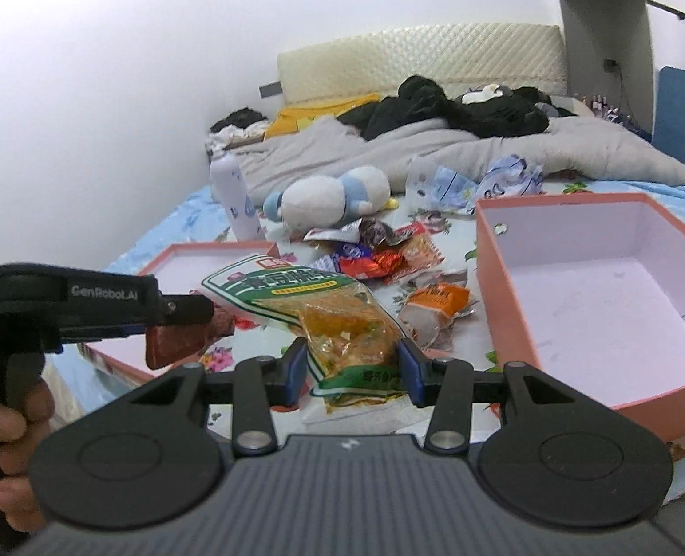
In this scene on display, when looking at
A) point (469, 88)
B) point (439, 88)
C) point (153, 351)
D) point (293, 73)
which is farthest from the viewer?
point (293, 73)

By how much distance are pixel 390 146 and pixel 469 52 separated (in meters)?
1.396

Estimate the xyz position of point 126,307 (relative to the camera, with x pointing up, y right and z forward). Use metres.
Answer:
(-0.014, -0.095, 0.122)

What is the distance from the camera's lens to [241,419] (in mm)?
64

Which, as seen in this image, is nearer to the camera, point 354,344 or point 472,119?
point 354,344

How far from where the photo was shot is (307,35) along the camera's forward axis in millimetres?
1723

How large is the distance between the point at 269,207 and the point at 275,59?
1825 mm

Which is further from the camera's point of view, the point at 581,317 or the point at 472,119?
the point at 472,119

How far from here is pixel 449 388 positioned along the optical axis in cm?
7.8

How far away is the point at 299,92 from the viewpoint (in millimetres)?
1901

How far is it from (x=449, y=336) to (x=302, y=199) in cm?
38.8

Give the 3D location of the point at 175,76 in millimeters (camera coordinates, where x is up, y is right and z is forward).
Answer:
(1193, -1017, 1515)

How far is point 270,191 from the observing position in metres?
0.845

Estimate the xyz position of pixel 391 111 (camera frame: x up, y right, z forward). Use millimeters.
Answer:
(570, 165, 1017)

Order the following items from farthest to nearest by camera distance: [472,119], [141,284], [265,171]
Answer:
[265,171], [472,119], [141,284]

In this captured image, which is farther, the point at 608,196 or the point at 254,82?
the point at 254,82

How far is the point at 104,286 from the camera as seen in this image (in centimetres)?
11.3

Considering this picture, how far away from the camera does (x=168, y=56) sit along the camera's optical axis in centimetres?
142.1

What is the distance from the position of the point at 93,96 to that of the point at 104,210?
574 millimetres

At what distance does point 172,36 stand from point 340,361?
2219 millimetres

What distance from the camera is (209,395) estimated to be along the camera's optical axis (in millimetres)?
85

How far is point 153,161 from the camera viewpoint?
149.0 centimetres

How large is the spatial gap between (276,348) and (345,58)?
193.3 centimetres
